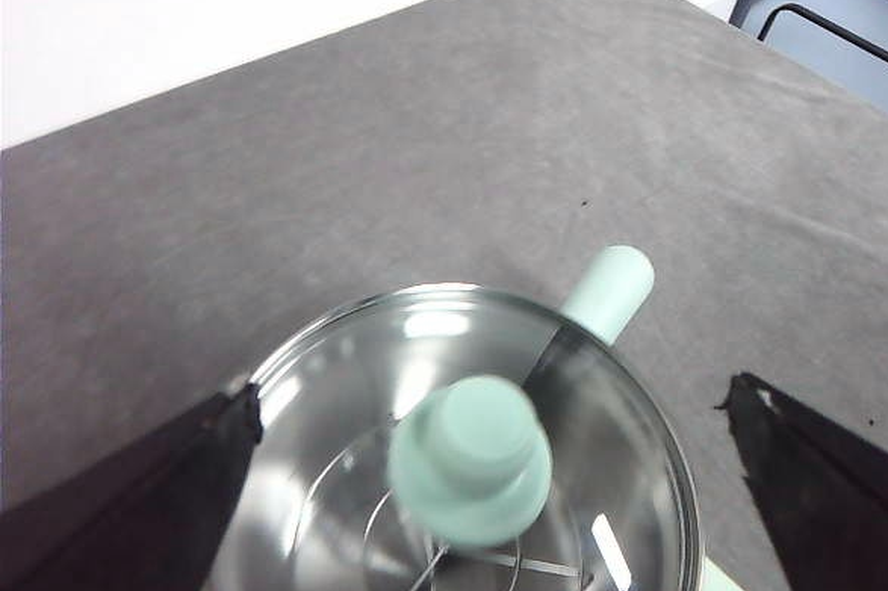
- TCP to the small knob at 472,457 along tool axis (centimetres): 5.0
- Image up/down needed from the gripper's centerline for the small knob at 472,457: down
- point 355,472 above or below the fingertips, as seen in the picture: below
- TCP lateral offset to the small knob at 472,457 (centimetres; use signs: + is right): -0.7
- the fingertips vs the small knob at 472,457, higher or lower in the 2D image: higher
